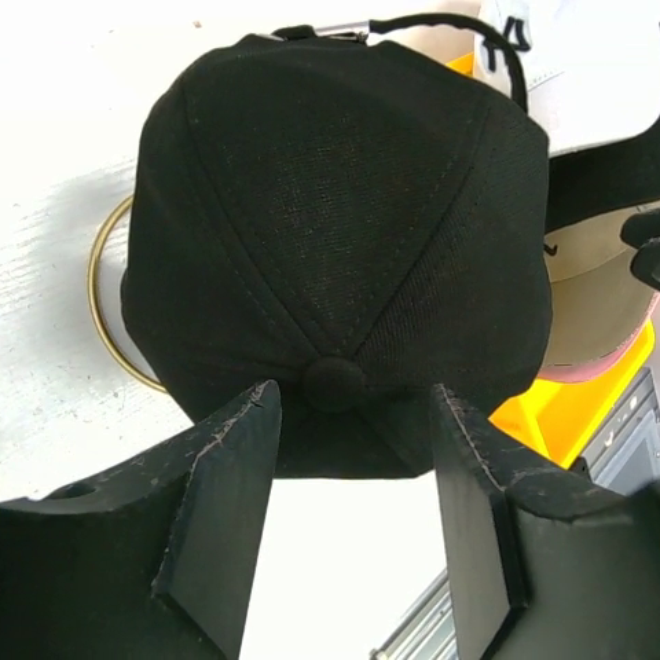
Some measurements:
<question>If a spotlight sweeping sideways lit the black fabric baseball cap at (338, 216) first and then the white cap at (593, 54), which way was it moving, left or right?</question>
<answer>right</answer>
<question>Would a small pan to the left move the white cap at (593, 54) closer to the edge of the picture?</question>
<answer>yes</answer>
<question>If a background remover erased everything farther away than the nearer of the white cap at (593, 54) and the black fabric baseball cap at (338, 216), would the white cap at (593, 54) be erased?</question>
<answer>yes</answer>
